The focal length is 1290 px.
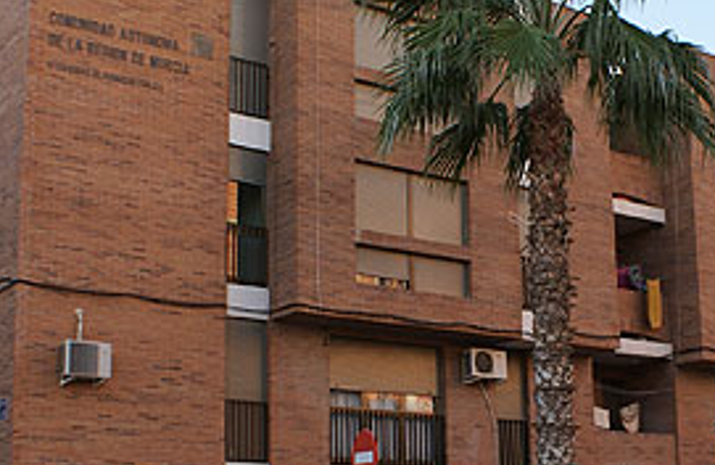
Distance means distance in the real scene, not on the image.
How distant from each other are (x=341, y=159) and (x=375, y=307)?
279 centimetres

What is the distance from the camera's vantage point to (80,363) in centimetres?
2093

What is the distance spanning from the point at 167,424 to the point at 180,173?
437 centimetres

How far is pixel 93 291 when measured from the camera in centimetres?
2193

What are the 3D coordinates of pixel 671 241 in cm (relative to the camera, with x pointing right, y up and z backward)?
(740, -20, -2984)

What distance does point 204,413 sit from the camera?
22.5 m

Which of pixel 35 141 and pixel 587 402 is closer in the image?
pixel 35 141

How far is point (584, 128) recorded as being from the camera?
28.6 metres

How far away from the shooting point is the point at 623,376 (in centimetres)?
3022

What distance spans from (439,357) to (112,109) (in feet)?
25.8

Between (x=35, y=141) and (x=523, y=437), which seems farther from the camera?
(x=523, y=437)

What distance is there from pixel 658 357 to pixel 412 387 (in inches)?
271

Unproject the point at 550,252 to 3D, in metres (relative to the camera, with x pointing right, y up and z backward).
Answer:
(2.15, -0.22, -14.30)

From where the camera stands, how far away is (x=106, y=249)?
22.2m

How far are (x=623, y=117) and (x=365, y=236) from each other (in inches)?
370

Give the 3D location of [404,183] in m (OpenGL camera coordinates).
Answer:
(0.93, 0.94, -25.11)

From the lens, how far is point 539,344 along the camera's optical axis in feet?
46.1

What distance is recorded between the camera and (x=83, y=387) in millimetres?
21476

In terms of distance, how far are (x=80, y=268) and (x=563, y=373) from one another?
34.5ft

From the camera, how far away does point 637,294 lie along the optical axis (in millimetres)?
29056
